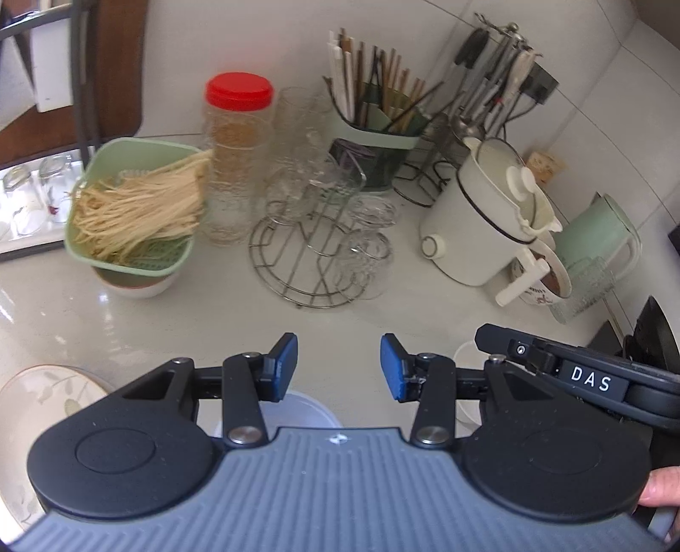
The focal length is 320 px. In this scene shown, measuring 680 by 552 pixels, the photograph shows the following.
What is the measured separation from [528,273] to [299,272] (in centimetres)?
34.9

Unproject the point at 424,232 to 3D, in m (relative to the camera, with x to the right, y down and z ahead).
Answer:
(0.145, -0.060, 0.535)

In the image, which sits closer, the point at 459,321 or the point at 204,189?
the point at 204,189

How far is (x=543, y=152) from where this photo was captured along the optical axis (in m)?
0.82

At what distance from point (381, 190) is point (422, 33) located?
1.000 feet

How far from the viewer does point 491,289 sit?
0.54 m

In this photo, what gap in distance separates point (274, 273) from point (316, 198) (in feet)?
0.36

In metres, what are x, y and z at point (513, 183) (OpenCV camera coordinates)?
(0.264, -0.128, 0.423)

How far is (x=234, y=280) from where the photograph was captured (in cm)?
37.9

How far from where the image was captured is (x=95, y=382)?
0.20 m

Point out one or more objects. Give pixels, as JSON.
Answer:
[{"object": "pale bowl", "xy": [301, 409]}]

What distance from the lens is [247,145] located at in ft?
1.17

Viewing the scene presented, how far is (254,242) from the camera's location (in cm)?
42.0

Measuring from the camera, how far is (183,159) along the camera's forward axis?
10.80 inches

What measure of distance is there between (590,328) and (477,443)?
84.3 cm

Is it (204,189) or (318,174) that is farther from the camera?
(318,174)

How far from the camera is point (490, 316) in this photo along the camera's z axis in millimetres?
501

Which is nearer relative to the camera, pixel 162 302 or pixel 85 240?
pixel 85 240
